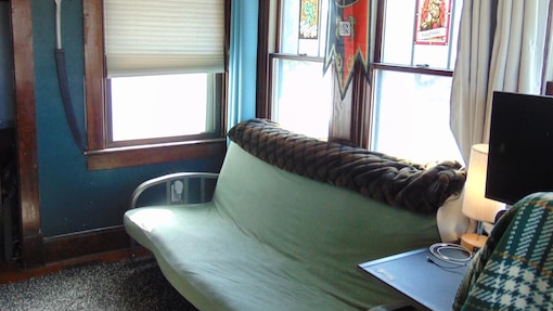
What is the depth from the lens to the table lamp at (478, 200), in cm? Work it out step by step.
Edges: (484, 143), (473, 251)
True size across the line of sight ≈ 39.3 cm
Apparent size = √((484 - 473)² + (251 - 143)²) = 109 px
Focal length ≈ 510 px
Distance from the camera = focal length · true size / apparent size = 510 · 39.3 / 109 = 183.9 cm
